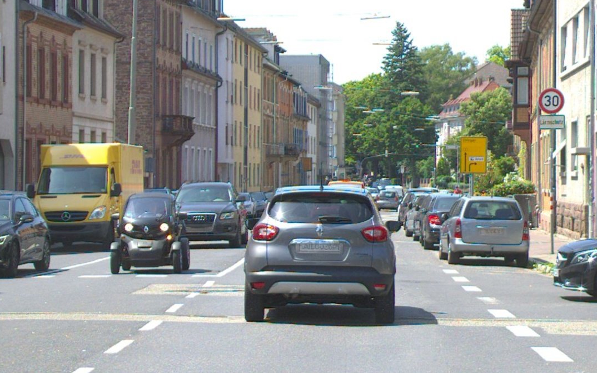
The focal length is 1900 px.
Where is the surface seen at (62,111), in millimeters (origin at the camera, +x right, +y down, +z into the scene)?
(-8769, -2765, 71194)

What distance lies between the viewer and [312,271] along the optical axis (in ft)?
69.2

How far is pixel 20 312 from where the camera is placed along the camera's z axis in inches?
885

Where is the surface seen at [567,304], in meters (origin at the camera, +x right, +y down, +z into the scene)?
(3.53, 1.54, 24.85)

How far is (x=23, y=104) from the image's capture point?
215 ft

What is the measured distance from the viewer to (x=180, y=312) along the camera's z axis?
22677 mm

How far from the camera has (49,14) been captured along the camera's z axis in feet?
221

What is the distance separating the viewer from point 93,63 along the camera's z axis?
76.9 metres

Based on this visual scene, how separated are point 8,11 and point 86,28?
1491cm

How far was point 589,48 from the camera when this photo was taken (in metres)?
55.0

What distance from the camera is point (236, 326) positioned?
797 inches

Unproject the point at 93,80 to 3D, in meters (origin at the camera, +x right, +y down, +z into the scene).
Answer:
(-8.24, -4.22, 77.02)

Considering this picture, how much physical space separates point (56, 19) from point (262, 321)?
49892 mm

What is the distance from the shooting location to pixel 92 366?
51.6 feet

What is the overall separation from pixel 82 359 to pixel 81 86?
59434 millimetres

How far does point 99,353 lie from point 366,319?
5524 mm

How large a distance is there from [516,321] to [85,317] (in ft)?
16.3
